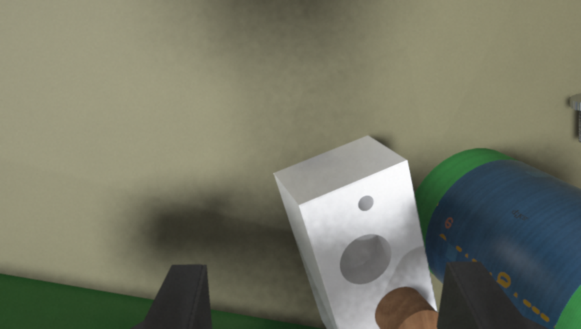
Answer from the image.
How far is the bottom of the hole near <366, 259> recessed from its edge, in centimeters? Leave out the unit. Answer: 1.1
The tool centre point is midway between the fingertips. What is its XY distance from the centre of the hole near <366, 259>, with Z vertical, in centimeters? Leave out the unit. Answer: 3.3
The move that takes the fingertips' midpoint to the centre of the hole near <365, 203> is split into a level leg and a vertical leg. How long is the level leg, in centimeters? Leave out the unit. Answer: 2.8
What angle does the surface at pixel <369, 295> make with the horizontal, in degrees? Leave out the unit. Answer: 0
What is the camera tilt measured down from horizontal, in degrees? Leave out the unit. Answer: 64
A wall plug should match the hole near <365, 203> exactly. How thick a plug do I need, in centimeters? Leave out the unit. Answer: 0.6
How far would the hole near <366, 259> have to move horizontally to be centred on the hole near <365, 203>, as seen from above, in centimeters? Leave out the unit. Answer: 2.1
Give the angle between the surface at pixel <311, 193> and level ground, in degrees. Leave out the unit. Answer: 90
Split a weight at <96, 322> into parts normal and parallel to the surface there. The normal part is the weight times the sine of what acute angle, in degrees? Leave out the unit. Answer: 0
